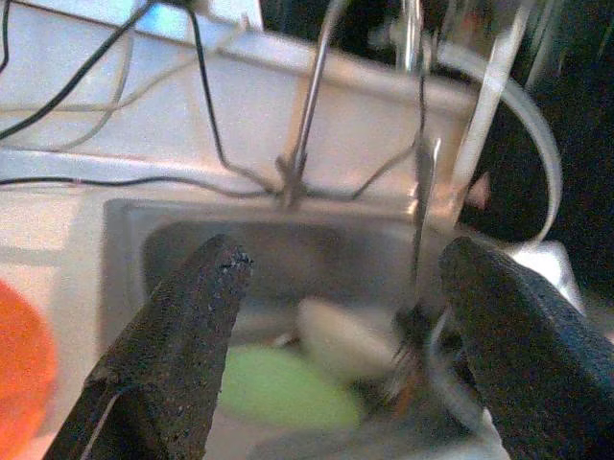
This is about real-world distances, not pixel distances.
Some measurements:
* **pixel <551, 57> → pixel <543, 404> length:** 658 millimeters
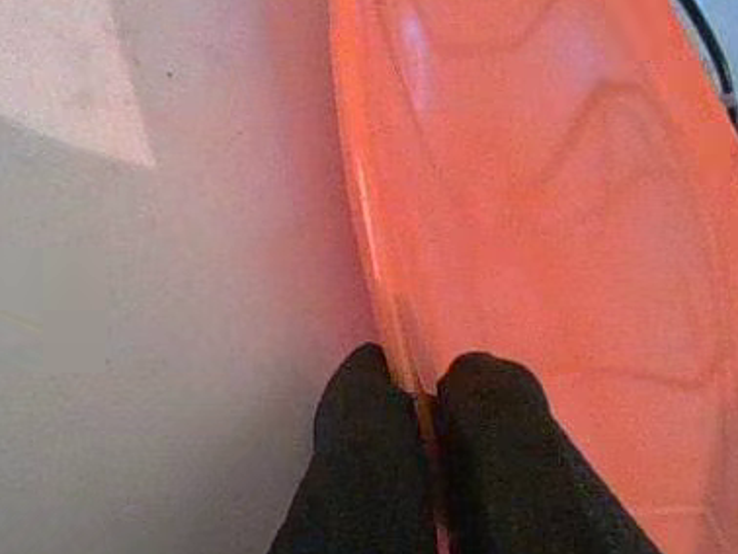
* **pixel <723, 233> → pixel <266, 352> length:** 159 millimeters
